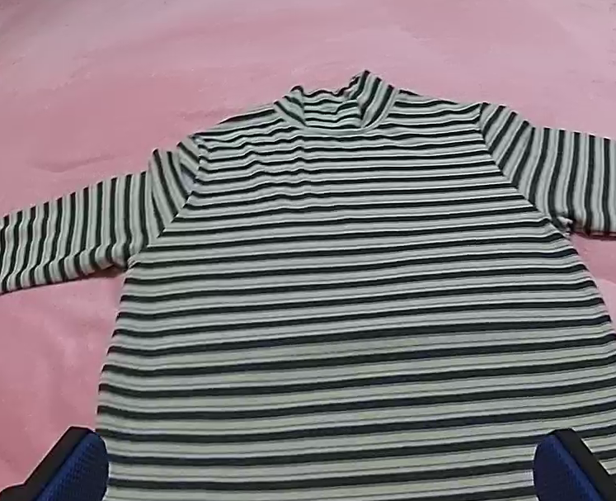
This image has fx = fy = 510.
Guess how far the spot at (74,185) is from the lens.
[a] 1.074 metres
[b] 0.325 metres
[c] 0.590 metres
[d] 1.953 metres
[c]

Guess how far the pink bed seen at (318,11) is from the lens.
[a] 0.607 metres
[b] 0.863 metres
[b]

Guess how far the spot at (109,10) is from the lens.
[a] 1.079 metres
[b] 2.812 metres
[c] 4.541 metres
[d] 1.742 metres
[a]

Guess how far the spot at (117,21) is from the lens.
[a] 2.110 metres
[b] 4.455 metres
[c] 9.409 metres
[d] 0.999 metres
[d]

Guess how far the spot at (145,413) is from the lens.
[a] 0.368 metres
[b] 0.225 metres
[a]

Guess how far the spot at (517,417) is from the lens.
[a] 0.188 metres
[b] 0.334 metres
[b]

The spot at (119,422) or the spot at (564,191), which one's closer?
[a] the spot at (119,422)
[b] the spot at (564,191)
[a]

Estimate the distance that separates the pink bed seen at (318,11) and the spot at (517,417).
[a] 0.783 metres
[b] 0.495 metres
[c] 1.238 metres
[a]

